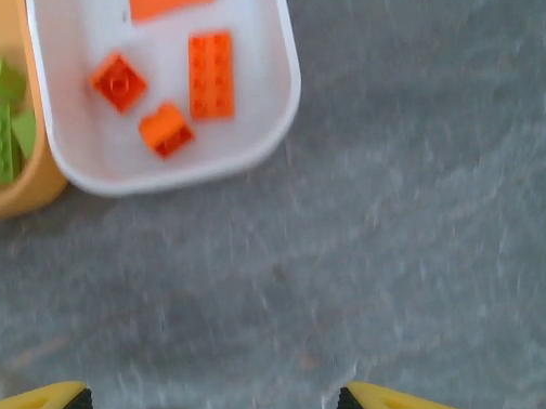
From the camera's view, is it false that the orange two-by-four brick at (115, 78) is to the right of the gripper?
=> yes
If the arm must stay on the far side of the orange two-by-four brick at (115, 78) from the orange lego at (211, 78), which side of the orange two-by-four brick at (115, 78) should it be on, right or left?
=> left
